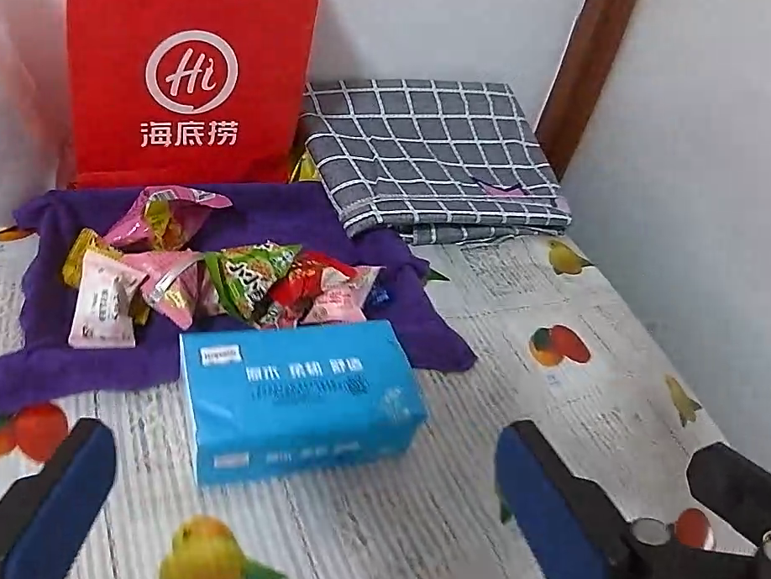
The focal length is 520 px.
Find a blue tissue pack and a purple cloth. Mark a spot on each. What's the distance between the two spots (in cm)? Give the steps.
Blue tissue pack: pixel (275, 403), depth ~ 31.3 cm
Purple cloth: pixel (46, 369), depth ~ 33.0 cm
Offset across the image ~ 16.5 cm
Depth offset = 33.0 - 31.3 = 1.7 cm
Distance = sqrt(offset across the image**2 + depth offset**2) = sqrt(16.5**2 + 1.7**2) = 16.6 cm
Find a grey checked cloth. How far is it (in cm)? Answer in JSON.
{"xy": [443, 160], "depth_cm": 60.2}
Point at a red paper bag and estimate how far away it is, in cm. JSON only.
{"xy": [186, 35], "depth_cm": 40.8}
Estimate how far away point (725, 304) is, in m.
0.524
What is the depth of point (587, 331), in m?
0.503
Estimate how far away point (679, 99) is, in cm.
54.5
